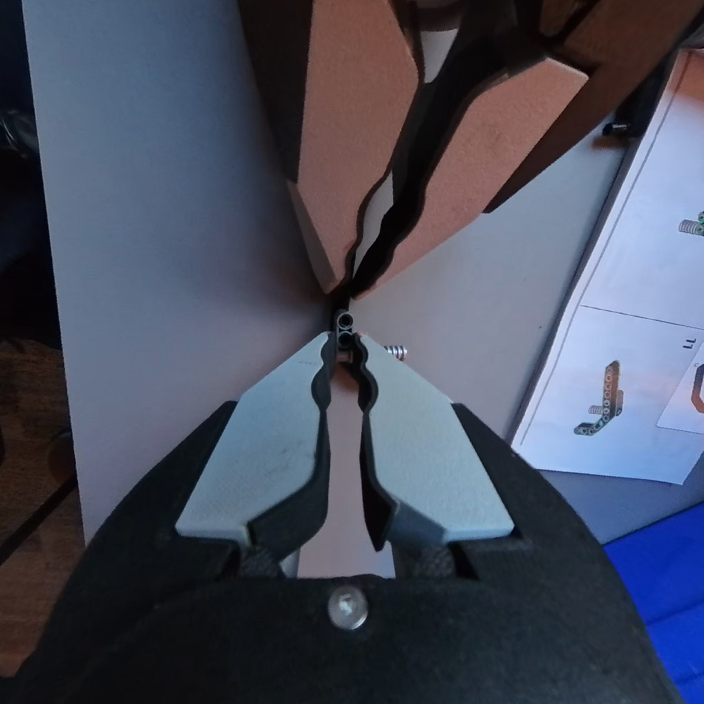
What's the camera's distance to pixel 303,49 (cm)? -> 7 centimetres
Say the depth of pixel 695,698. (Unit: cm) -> 15 centimetres
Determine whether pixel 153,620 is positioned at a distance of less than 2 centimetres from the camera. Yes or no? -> no
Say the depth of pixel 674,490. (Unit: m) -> 0.23 metres
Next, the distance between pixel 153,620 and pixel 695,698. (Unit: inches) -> 10 inches
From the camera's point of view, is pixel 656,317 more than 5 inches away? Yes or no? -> yes
